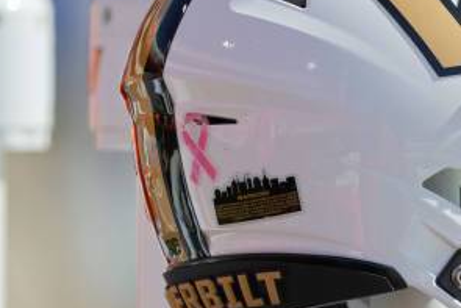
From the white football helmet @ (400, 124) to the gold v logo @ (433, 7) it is 0.061 meters.
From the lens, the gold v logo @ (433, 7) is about 1.143 meters away.
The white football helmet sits 1.137 meters from the camera.
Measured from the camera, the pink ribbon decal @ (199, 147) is 1.171 meters away.
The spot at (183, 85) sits 1.171 meters from the camera.
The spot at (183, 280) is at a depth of 1.199 meters.
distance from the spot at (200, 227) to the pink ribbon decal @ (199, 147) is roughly 0.043 meters
